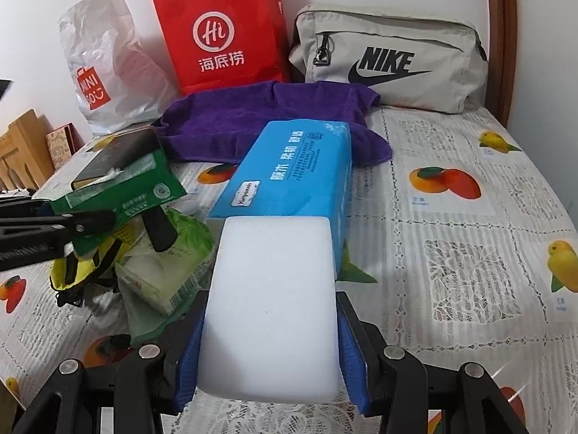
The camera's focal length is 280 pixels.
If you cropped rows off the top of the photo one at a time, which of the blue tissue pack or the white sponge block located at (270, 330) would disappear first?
the blue tissue pack
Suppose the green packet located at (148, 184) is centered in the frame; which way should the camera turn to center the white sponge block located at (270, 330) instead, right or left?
right
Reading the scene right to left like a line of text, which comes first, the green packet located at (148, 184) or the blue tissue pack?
the blue tissue pack
